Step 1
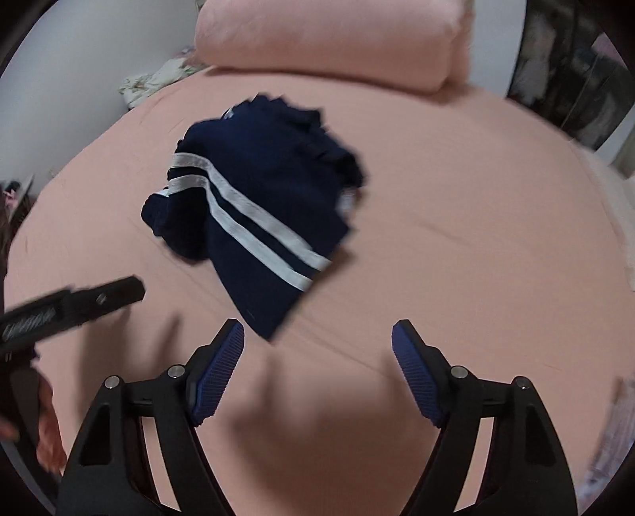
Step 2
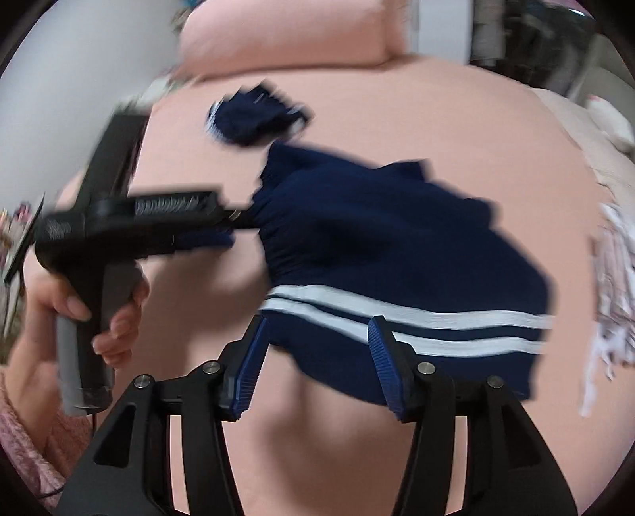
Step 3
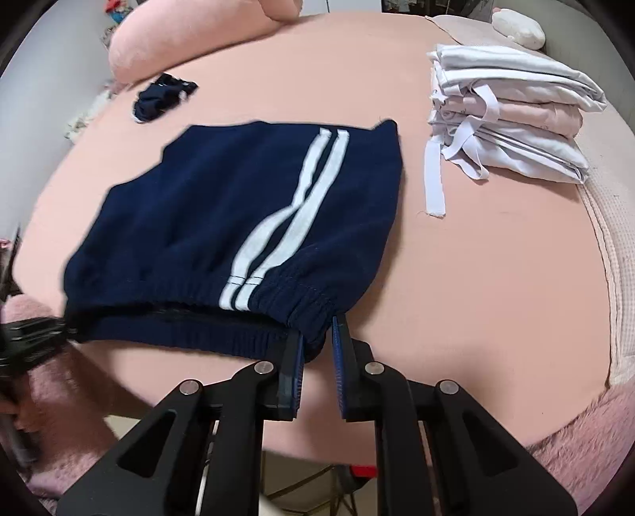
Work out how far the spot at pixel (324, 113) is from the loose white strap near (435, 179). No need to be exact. 0.19 meters
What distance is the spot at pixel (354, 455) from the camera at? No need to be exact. 0.14 meters
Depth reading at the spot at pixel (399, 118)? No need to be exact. 0.28 meters
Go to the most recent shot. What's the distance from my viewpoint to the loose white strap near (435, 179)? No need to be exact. 0.22 meters
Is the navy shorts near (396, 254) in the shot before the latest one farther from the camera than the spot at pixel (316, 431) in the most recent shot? yes
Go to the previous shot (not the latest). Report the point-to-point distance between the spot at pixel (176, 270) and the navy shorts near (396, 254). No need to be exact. 0.22 meters
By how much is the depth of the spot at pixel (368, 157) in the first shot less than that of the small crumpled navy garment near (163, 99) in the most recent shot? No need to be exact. 0.12 meters
